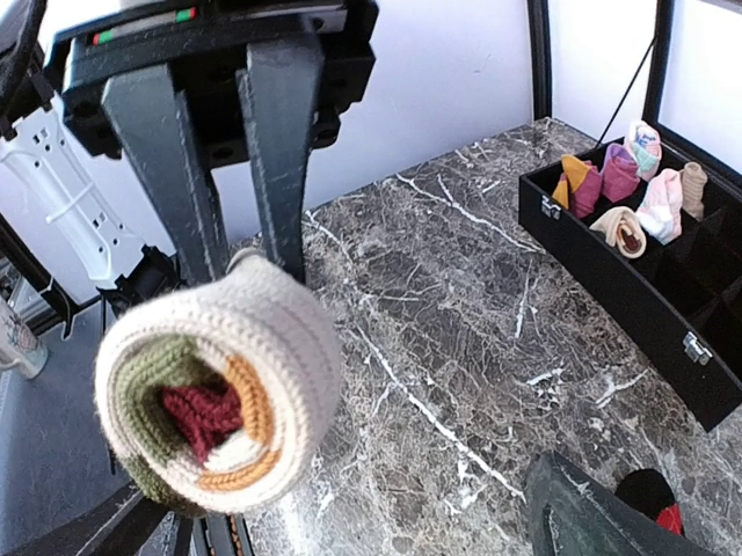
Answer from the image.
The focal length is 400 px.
Give the argyle sock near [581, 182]'s location relative to the fingertip point as (x, y, z) in centimetres; axes follow the camera with x right, y down, z forward. -> (26.4, -16.7, 32.3)
